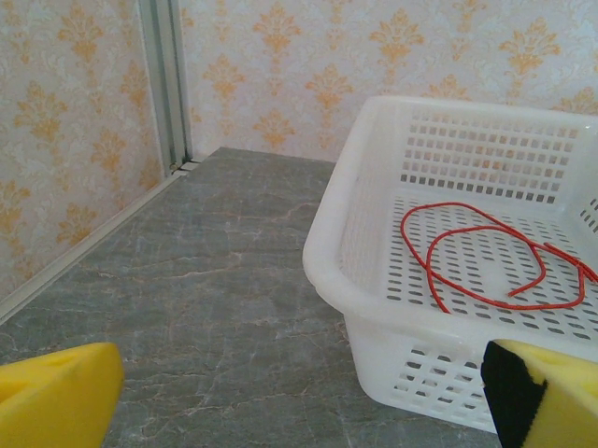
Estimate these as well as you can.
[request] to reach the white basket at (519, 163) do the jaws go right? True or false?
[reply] true
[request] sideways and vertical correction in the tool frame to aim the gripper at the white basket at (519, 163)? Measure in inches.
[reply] right 9.3 in; down 1.5 in
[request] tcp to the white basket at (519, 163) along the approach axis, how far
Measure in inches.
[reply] around 12.4 in
